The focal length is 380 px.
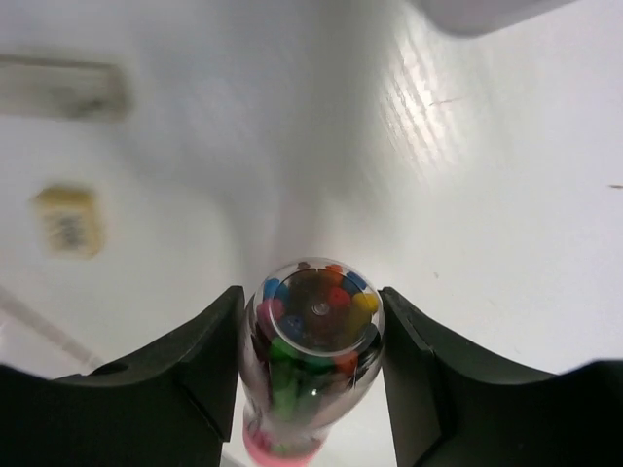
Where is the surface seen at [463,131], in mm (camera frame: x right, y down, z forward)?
(60, -44, 157)

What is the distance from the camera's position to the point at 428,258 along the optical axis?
0.199 meters

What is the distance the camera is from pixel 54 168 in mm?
169

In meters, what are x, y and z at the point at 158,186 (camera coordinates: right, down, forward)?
(-0.073, -0.024, 0.174)

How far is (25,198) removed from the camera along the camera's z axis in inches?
7.06

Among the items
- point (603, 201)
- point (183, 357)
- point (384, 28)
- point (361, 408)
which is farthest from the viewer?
point (361, 408)

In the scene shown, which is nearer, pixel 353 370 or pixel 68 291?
pixel 353 370

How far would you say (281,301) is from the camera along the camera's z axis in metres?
0.116

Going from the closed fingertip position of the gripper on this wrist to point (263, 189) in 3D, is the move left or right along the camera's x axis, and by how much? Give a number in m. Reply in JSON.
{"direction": "left", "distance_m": 0.022}

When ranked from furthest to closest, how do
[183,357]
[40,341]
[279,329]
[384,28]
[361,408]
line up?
1. [361,408]
2. [40,341]
3. [384,28]
4. [279,329]
5. [183,357]

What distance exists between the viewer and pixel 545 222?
18.4 centimetres

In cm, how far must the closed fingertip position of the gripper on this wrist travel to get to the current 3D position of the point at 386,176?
6.3

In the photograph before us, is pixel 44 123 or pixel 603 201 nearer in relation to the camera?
pixel 44 123

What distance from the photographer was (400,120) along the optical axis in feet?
0.506

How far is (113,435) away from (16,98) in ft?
0.513

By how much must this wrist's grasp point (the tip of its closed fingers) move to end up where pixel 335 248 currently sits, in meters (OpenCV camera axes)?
(0.011, -0.016, 0.047)

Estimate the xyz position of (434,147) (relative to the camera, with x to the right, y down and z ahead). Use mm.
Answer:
(49, -38, 161)

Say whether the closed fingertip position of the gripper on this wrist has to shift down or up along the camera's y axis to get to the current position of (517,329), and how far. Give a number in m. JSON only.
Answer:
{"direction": "down", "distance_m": 0.034}

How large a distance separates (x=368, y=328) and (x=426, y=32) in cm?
10.4

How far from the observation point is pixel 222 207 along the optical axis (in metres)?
0.181

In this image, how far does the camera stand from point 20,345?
9.69 inches

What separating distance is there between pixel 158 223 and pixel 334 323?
0.380 ft

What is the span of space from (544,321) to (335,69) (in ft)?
0.631

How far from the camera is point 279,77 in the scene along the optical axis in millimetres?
145

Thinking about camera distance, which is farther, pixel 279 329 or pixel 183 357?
pixel 279 329

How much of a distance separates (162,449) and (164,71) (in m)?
0.130

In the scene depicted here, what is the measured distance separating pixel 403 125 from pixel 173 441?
0.440ft
